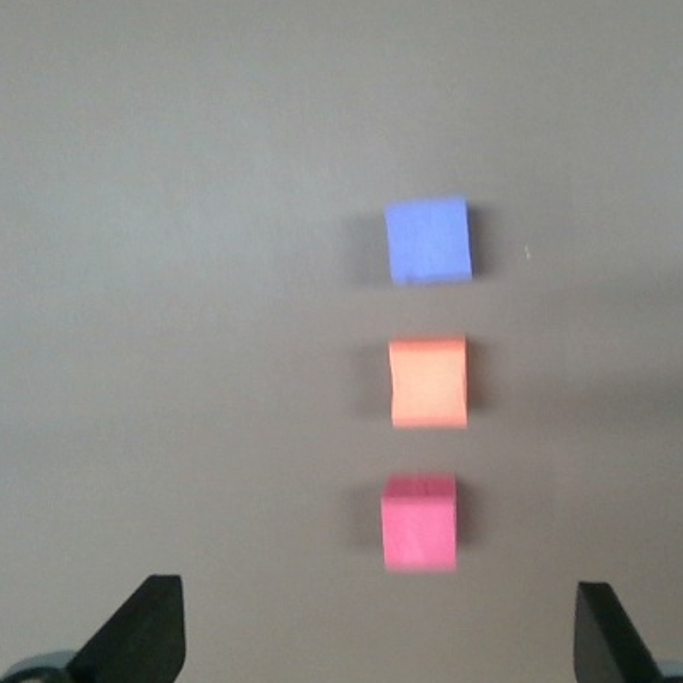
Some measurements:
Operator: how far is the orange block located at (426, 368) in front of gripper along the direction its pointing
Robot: 360 millimetres
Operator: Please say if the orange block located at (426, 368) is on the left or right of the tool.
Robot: right
